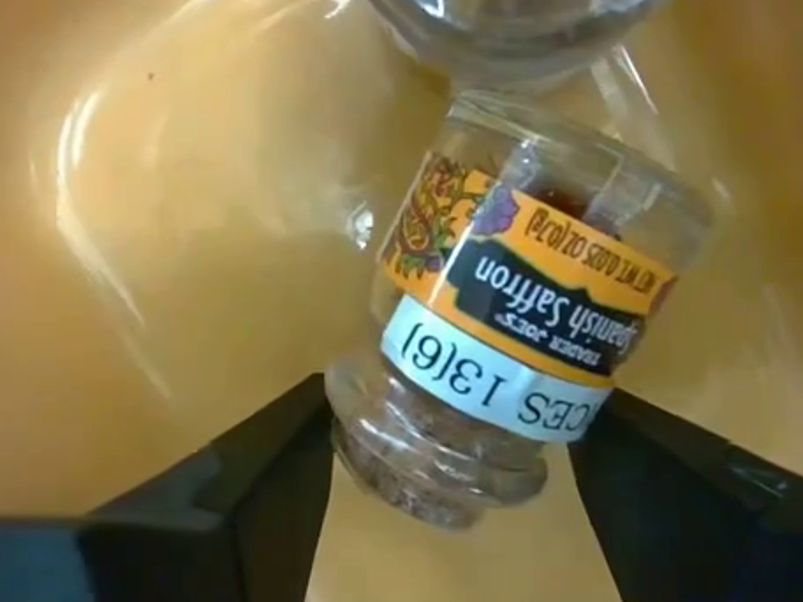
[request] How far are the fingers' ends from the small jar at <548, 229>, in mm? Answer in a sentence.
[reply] I estimate 47 mm.
